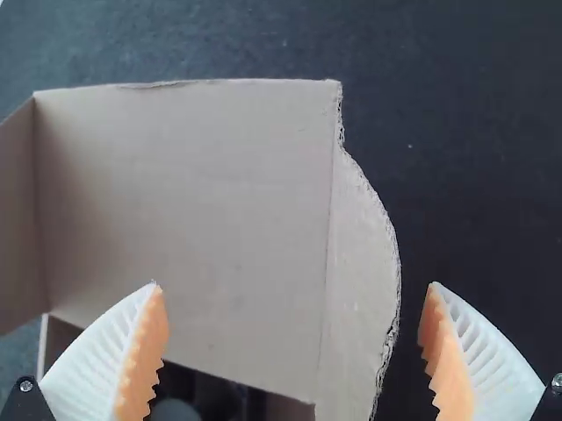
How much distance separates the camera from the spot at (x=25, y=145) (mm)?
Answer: ~222 millimeters
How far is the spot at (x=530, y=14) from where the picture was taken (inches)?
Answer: ~11.0 inches
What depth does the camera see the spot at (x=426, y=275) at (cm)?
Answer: ~27.1 centimeters
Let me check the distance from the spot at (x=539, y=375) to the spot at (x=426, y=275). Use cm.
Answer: ~9.8 centimeters
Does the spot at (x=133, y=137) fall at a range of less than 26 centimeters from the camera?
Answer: yes
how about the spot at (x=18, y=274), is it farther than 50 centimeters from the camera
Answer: no
